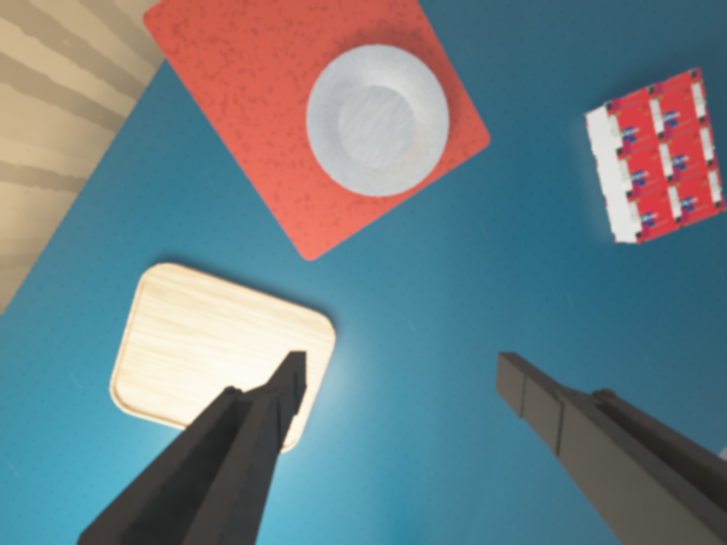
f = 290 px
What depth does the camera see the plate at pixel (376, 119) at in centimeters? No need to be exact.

35

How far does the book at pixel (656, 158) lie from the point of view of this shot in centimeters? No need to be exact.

35

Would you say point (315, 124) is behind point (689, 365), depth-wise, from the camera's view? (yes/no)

No.

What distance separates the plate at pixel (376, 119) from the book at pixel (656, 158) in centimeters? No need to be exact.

34

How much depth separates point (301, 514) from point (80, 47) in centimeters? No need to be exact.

8

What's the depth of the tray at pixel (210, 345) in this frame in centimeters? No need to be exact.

38

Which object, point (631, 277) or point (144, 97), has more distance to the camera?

point (631, 277)

